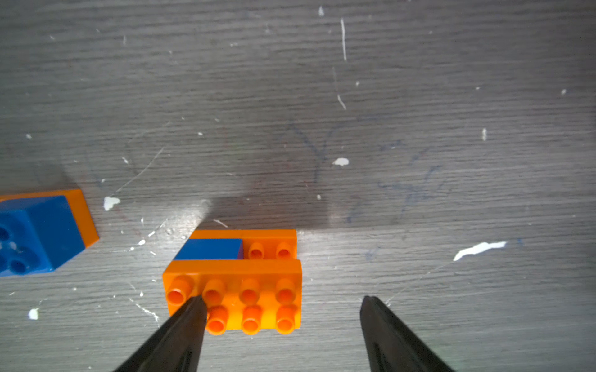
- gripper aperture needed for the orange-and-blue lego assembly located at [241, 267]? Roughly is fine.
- 6 centimeters
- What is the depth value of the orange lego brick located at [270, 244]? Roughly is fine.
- 11 centimeters
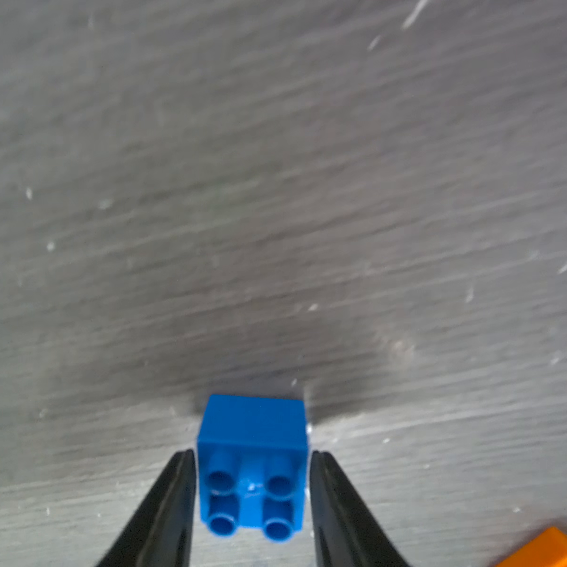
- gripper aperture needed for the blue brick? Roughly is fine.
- 3 centimeters
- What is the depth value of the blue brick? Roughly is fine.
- 9 centimeters
